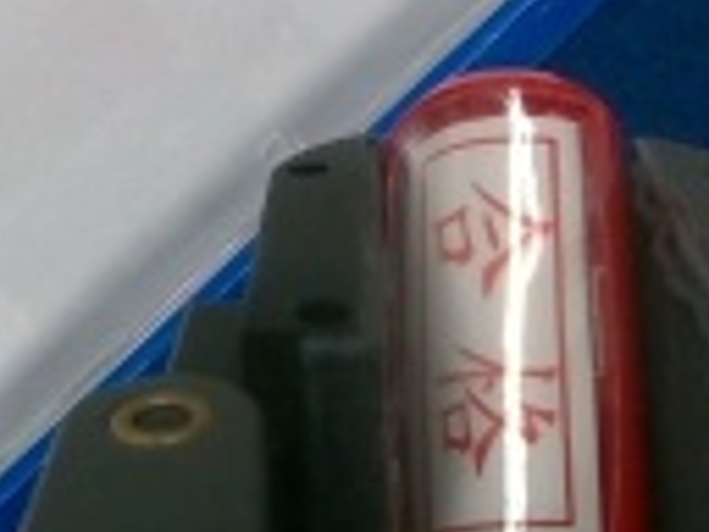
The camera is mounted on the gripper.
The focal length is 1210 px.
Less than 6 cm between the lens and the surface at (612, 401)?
no

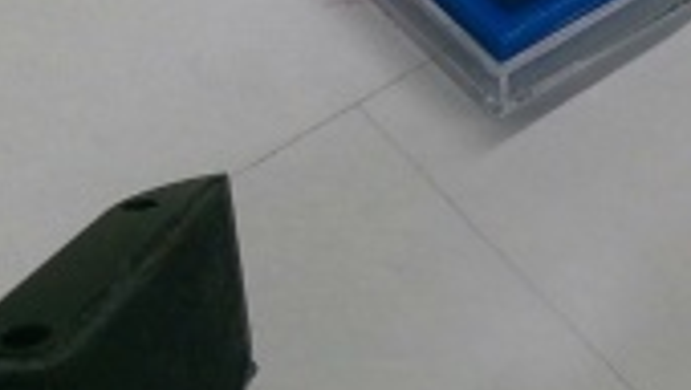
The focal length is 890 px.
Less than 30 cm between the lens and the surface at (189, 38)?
yes

